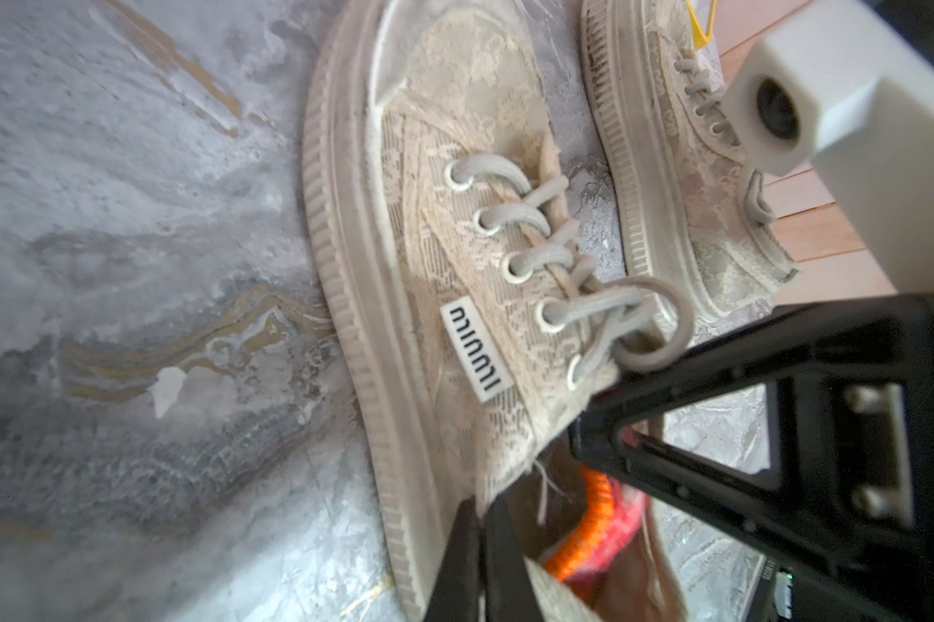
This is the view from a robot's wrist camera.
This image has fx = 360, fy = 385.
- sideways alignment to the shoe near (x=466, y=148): 0.5cm to the left
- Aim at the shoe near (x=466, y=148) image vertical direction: up
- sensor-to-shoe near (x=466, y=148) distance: 12.8cm
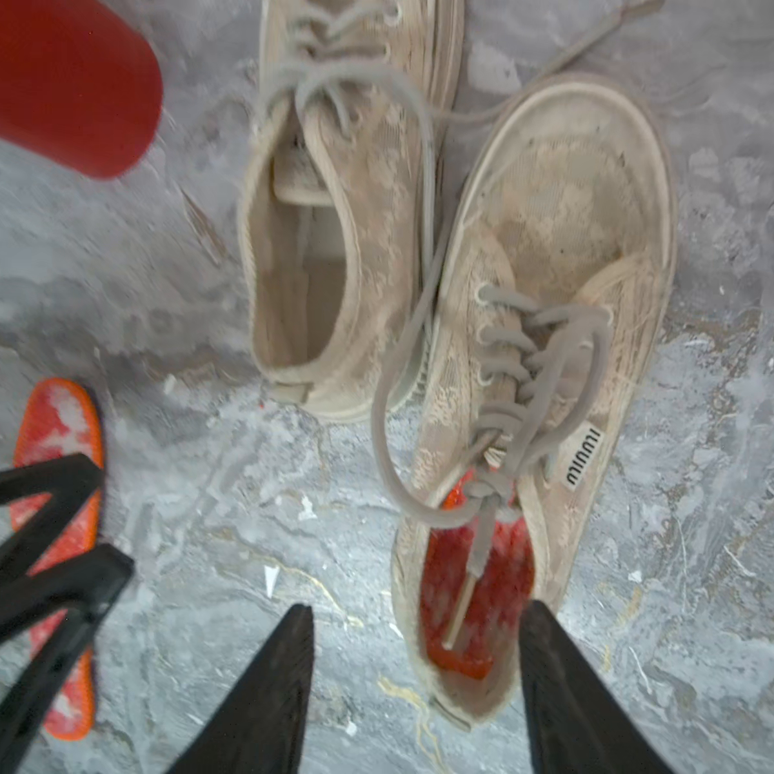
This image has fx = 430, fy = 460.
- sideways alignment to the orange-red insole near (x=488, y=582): 2.6cm to the right
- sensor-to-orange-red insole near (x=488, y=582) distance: 16.7cm
